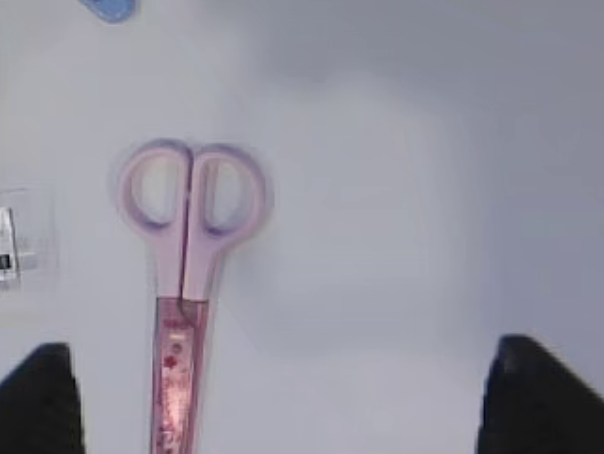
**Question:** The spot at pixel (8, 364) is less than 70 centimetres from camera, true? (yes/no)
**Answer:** yes

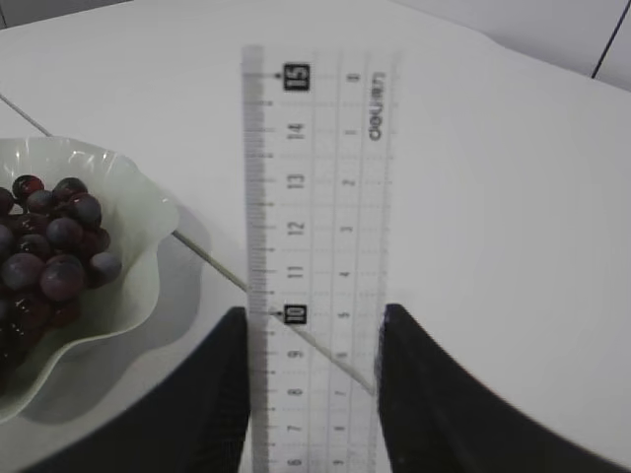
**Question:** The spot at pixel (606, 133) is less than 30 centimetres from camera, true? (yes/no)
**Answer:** no

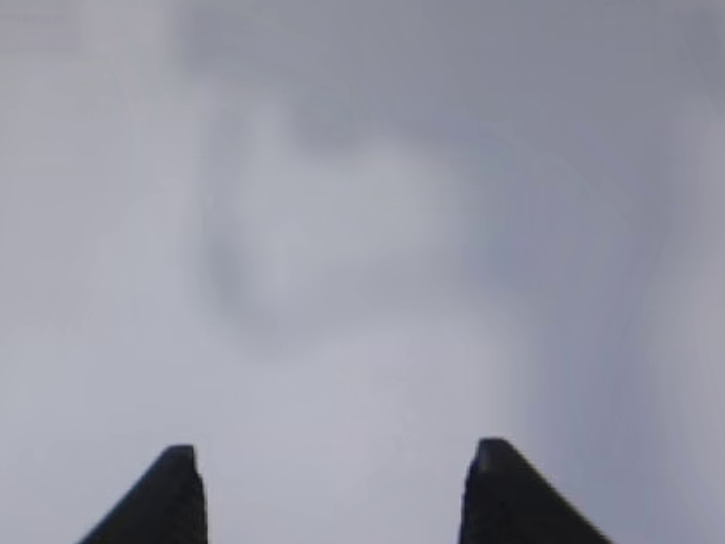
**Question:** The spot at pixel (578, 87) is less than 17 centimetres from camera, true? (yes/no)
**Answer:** no

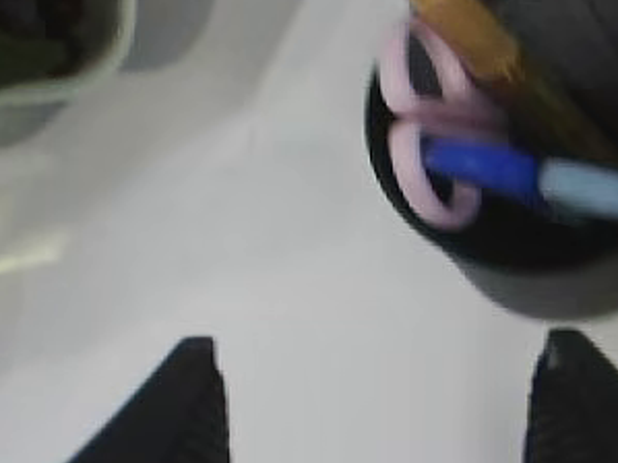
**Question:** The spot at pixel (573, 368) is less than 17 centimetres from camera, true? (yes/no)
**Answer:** yes

